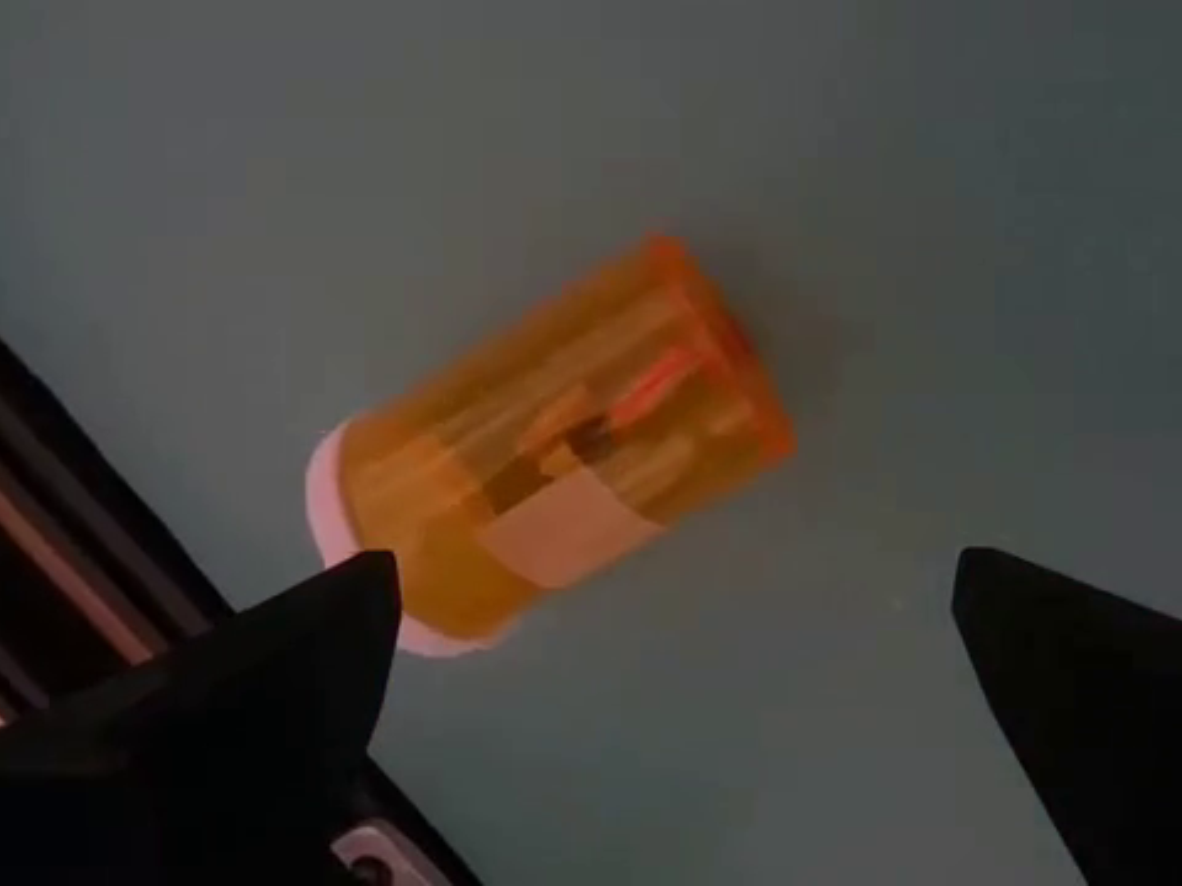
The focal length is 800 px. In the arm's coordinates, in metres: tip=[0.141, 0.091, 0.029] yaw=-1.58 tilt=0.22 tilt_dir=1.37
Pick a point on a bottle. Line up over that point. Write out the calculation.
Bottle: pixel (604, 419)
Spot straight below the gripper: (704, 507)
Offset right in the picture: about -0.010 m
Offset up in the picture: about 0.025 m
Picture right, in the arm's axes = (cos(yaw), sin(yaw)) = (cos(-1.58), sin(-1.58)) = (-0.009, -1.000)
Picture up, in the arm's axes = (-sin(yaw), cos(yaw)) = (1.000, -0.009)
Move = offset right * picture right + offset up * picture up = -0.010 * (-0.009, -1.000) + 0.025 * (1.000, -0.009) = (0.025, 0.010) m
Goal = tip + move = (0.141, 0.091) + (0.025, 0.010) = (0.166, 0.101) m
Length of the move = sqrt(0.025^2 + 0.010^2) = 0.027 m
Lined up already (within 0.02 m)? 0.027 >= 0.02, so no
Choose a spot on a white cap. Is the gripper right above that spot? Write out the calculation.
White cap: pixel (323, 520)
Spot straight below the gripper: (704, 507)
Offset right in the picture: about -0.049 m
Offset up in the picture: about 0.010 m
Picture right, in the arm's axes = (cos(yaw), sin(yaw)) = (cos(-1.58), sin(-1.58)) = (-0.009, -1.000)
Picture up, in the arm's axes = (-sin(yaw), cos(yaw)) = (1.000, -0.009)
Move = offset right * picture right + offset up * picture up = -0.049 * (-0.009, -1.000) + 0.010 * (1.000, -0.009) = (0.010, 0.049) m
Goal = tip + move = (0.141, 0.091) + (0.010, 0.049) = (0.151, 0.140) m
Length of the move = sqrt(0.010^2 + 0.049^2) = 0.050 m
Lined up (within 0.02 m)? 0.050 >= 0.02, so no
